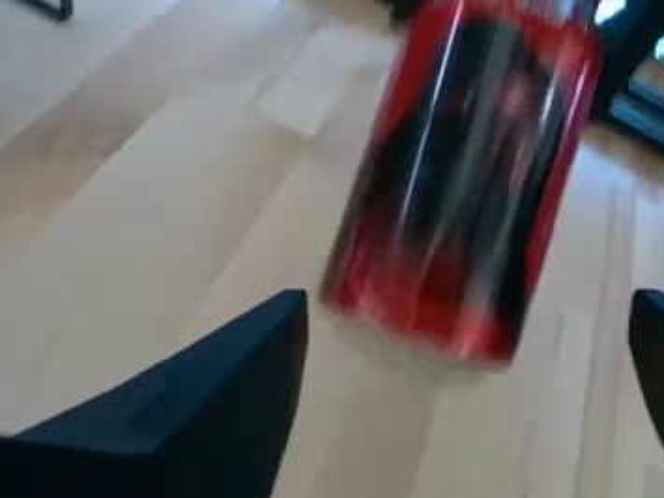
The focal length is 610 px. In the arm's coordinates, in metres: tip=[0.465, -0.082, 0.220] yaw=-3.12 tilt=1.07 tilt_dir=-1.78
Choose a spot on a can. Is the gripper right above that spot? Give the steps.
Can: pixel (459, 163)
Going straight down, the gripper lands: below the image
Gap right in the image: about 0.012 m
Gap up in the image: about 0.060 m
Image right, in the arm's axes = (cos(yaw), sin(yaw)) = (cos(-3.12), sin(-3.12)) = (-1.000, -0.022)
Image up, in the arm's axes = (-sin(yaw), cos(yaw)) = (0.022, -1.000)
Move = gap right * image right + gap up * image up = 0.012 * (-1.000, -0.022) + 0.060 * (0.022, -1.000) = (-0.011, -0.060) m
Target = tip + move = (0.465, -0.082) + (-0.011, -0.060) = (0.454, -0.142) m
Distance to move = sqrt((-0.011)^2 + (-0.060)^2) = 0.061 m
Lined up (within 0.02 m)? 0.061 >= 0.02, so no
